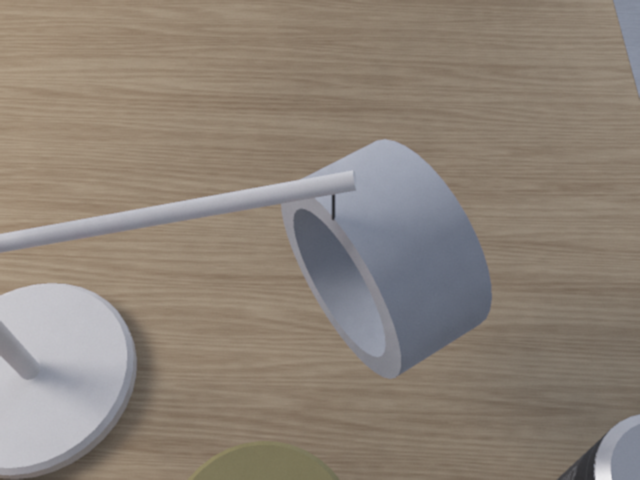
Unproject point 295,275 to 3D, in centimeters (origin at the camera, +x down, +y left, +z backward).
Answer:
(2.3, 1.6, -45.4)

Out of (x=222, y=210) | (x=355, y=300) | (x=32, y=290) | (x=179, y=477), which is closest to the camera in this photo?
(x=222, y=210)

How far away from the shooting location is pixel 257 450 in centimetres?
25.6

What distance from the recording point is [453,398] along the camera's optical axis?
40.9 centimetres

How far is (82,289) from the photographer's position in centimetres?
43.6

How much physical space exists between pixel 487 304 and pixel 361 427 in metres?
0.133

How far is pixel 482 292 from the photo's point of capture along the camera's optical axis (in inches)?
11.69

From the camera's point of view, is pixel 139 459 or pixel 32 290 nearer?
pixel 139 459

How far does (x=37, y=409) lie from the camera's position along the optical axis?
0.394 metres

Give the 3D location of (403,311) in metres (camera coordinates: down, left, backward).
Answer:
(0.028, -0.033, -0.280)

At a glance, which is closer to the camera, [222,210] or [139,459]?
[222,210]

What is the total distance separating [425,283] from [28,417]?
245 millimetres

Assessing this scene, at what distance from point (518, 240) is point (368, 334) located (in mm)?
168

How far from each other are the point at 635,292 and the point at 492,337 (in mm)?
98

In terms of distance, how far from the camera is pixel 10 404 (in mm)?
396

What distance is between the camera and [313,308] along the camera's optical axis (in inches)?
17.38

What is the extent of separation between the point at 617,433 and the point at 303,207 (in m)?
0.154

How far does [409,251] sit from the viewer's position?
28.0 centimetres

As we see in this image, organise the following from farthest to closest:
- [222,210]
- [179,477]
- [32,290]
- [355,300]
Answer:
[32,290] → [179,477] → [355,300] → [222,210]

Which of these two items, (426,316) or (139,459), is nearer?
(426,316)

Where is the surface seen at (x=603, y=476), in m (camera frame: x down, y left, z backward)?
(0.086, -0.103, -0.256)

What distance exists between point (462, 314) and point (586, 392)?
0.158 meters

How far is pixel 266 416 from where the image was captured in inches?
15.93
